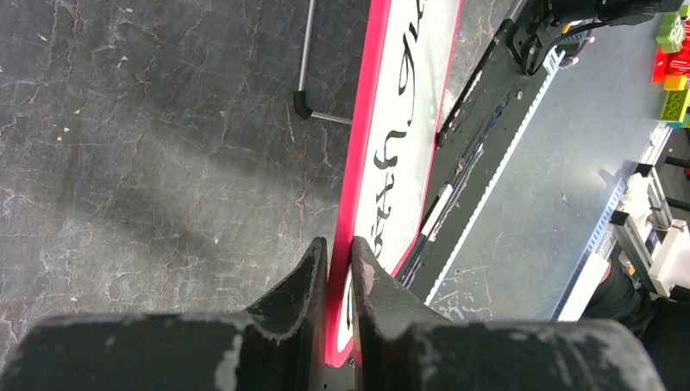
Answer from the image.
Q: Which is at less depth: pixel (10, 274) or pixel (529, 59)? Tell me briefly.
A: For pixel (10, 274) versus pixel (529, 59), closer to the camera is pixel (10, 274).
Q: How much further from the lens than pixel (486, 182) is pixel (663, 301), in centimeters? No need to be exact. Tell me briefly.
A: The depth gap between pixel (486, 182) and the farther pixel (663, 301) is 48 centimetres.
Q: Can you tell how far pixel (14, 112) is from the camera, in centimeters? No need to be exact. Tell me briefly.
A: In this image, the depth of pixel (14, 112) is roughly 23 centimetres.
Q: For this image, determine the depth of pixel (469, 43). Measure in centimeters. No need to be exact. Tell me briefly.
A: From the viewpoint of this photo, pixel (469, 43) is 43 centimetres away.
